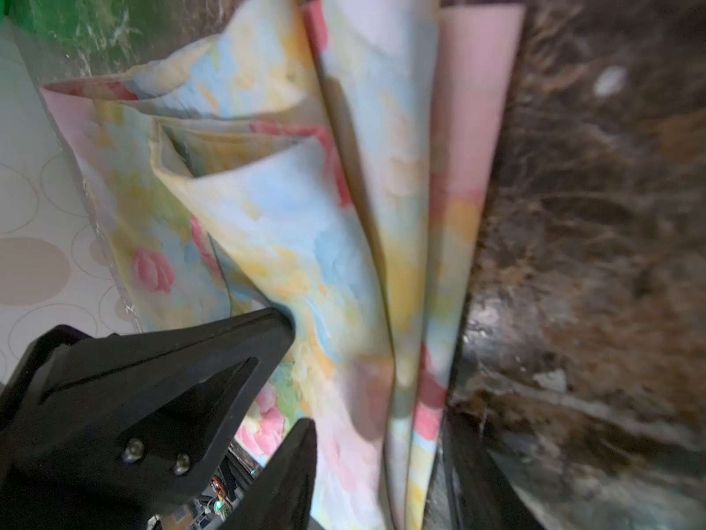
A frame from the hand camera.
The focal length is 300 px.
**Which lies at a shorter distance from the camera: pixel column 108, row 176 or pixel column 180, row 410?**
Pixel column 180, row 410.

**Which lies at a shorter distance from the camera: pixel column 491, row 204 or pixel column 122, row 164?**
Pixel column 491, row 204.

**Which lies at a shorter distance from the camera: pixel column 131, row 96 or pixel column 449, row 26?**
Pixel column 449, row 26.

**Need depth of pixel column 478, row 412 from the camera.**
0.085 meters.

